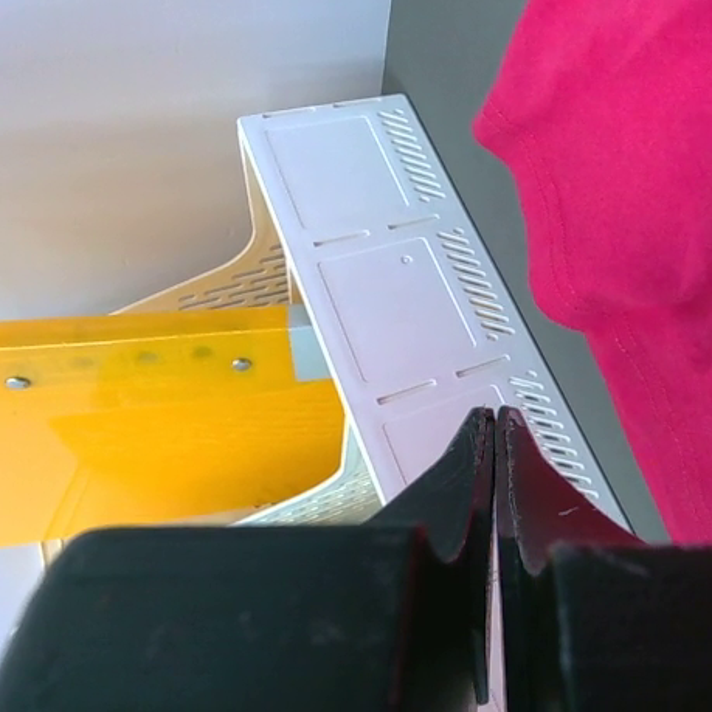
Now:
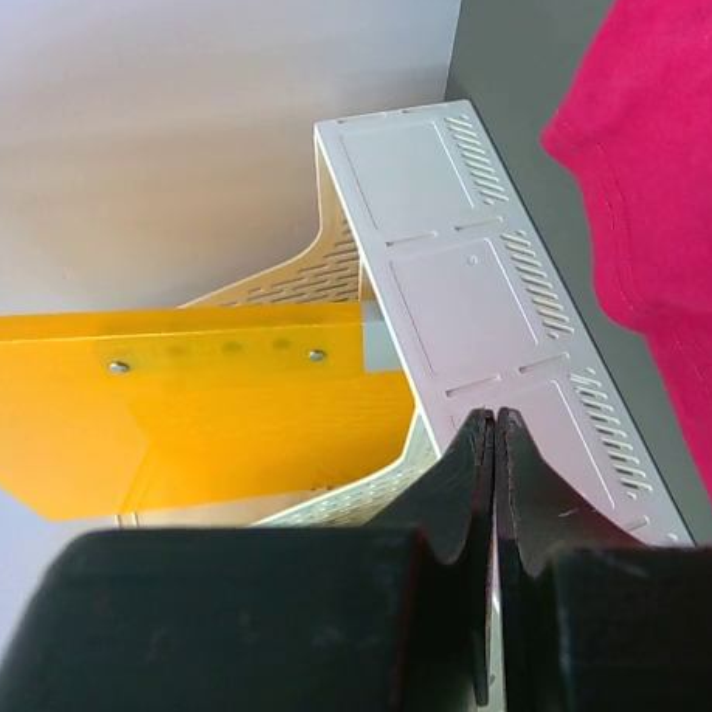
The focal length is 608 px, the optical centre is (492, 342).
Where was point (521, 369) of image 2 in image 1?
[459, 374]
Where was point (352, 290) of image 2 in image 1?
[288, 296]
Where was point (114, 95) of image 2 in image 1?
[10, 85]
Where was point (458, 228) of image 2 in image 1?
[392, 227]
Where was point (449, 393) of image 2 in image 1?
[380, 400]
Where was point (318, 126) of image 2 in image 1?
[242, 121]
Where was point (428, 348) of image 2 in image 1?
[359, 353]
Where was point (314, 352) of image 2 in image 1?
[238, 361]
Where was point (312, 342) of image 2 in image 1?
[236, 349]
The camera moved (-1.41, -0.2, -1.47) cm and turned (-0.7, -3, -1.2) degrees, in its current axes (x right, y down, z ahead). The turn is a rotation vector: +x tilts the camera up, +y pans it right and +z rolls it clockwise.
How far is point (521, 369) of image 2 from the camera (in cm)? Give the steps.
Match in image 1: (459, 374)
Lens distortion: small
With the camera's turn undone = (459, 374) rotated by (0.7, 3, 1.2) degrees = (490, 366)
Parallax in x = 490 - 521 = -31 px
Pixels from centre = 490 - 492 = -2 px
Depth = (focal length * move right - pixels from centre * move ahead) / parallax = (608 * (-1.41) - (-2) * (-1.47)) / (-31) = (-857.28 - 2.94) / (-31) = -860.22 / (-31) = 27.7 cm
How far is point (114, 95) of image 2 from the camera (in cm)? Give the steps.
Match in image 1: (10, 85)
Lens distortion: small
With the camera's turn undone = (10, 85) rotated by (0.7, 3, 1.2) degrees = (63, 77)
Parallax in x = 63 - 114 = -51 px
Pixels from centre = 63 - 492 = -429 px
Depth = (focal length * move right - pixels from centre * move ahead) / parallax = (608 * (-1.41) - (-429) * (-1.47)) / (-51) = (-857.28 - 630.63) / (-51) = -1487.91 / (-51) = 29.2 cm
